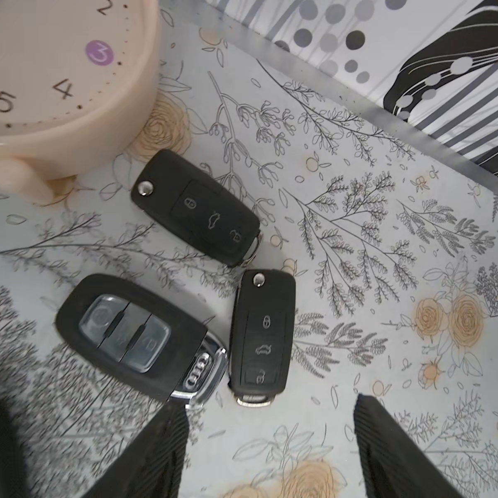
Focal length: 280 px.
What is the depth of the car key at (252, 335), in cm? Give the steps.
Physical span ≈ 3.5 cm
Endpoints: (230, 334), (292, 339)
Span in pixels = √((292 − 230)² + (339 − 334)²) = 62 px
Distance from the camera = focal length × physical span / span in pixels = 280 × 3.5 / 62 = 15.8 cm
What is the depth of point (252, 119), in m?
0.175
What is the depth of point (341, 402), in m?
0.182
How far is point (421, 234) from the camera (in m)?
0.218
